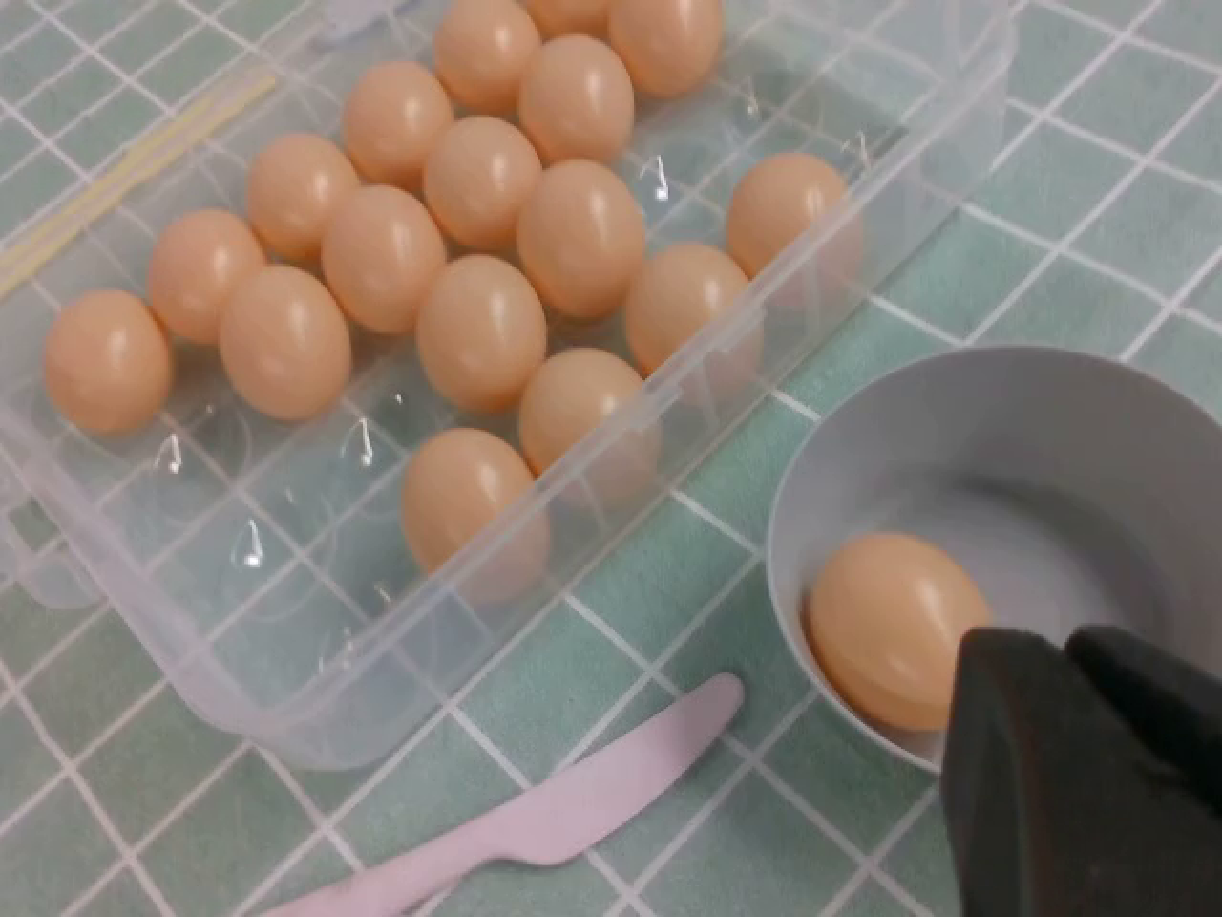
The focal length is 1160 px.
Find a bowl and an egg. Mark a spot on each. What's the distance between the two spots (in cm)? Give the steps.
Bowl: at (1062, 472), depth ≈ 32.7 cm
Egg: at (107, 363), depth ≈ 40.5 cm
Offset across the image ≈ 30.3 cm
Depth offset = 40.5 − 32.7 = 7.8 cm
Total distance = √(offset across the image² + depth offset²) = √(30.3² + 7.8²) = 31.3 cm
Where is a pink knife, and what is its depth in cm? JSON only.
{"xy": [558, 820], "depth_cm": 31.9}
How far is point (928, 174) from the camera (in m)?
0.359
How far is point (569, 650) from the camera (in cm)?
34.9
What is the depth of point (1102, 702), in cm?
9.7
